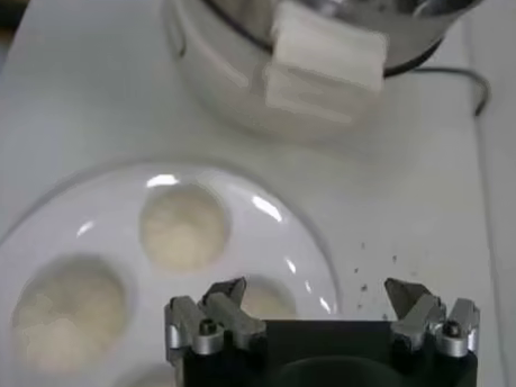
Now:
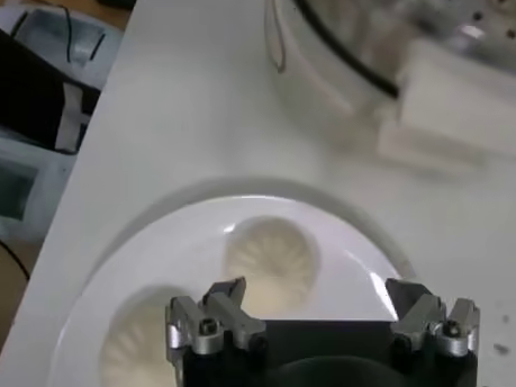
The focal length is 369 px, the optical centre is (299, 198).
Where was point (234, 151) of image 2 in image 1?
[142, 129]
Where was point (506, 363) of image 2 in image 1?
hidden
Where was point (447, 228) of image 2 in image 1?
[341, 188]
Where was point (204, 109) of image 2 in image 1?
[110, 93]
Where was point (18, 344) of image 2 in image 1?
out of view
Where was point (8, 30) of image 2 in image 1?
out of view
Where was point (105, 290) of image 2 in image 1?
[14, 262]
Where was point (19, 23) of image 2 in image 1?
out of view
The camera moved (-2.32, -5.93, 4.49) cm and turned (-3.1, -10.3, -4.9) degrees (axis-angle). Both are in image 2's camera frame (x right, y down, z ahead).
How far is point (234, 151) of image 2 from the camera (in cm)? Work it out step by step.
Match in image 1: (142, 129)
Lens distortion: small
With the camera's turn undone = (142, 129) rotated by (3.1, 10.3, 4.9) degrees = (221, 103)
Disparity in y = 103 − 151 = -48 px
Pixels from centre = 103 − 198 = -95 px
Depth = (focal length × move down − pixels from centre × move ahead) / disparity = (369 × (-5.93) − (-95) × 4.49) / (-48) = (-2188.17 − (-426.55)) / (-48) = -1761.62 / (-48) = 36.7 cm
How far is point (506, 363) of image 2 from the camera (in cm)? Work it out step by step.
Match in image 1: hidden, so can't triangulate
Estimated depth ≈ 36.2 cm
